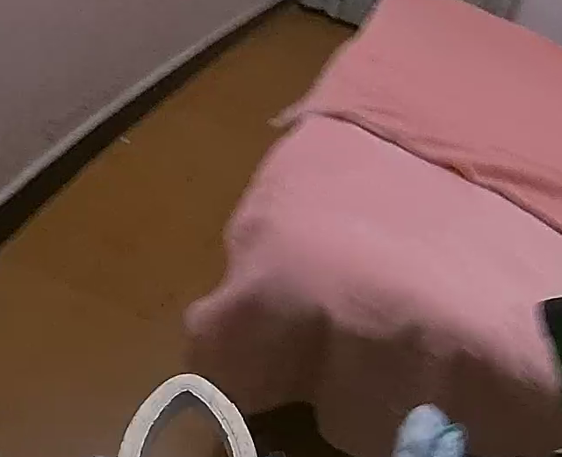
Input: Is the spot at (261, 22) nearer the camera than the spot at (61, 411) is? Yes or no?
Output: No
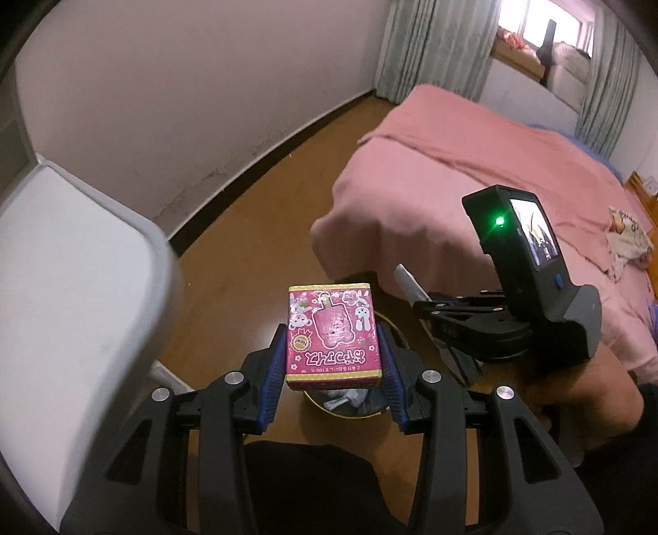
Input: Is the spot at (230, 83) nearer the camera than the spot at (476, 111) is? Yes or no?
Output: Yes
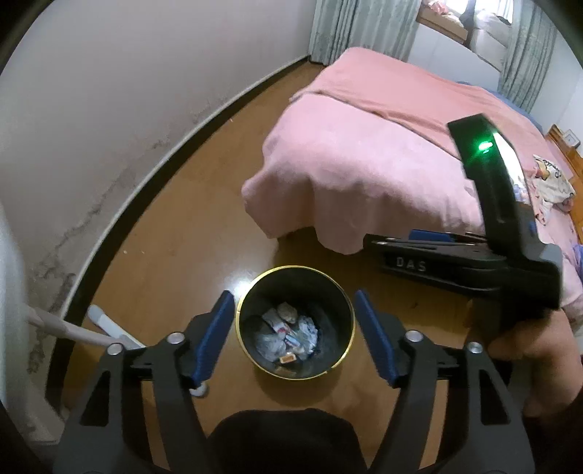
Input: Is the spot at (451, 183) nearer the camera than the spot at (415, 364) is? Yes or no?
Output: No
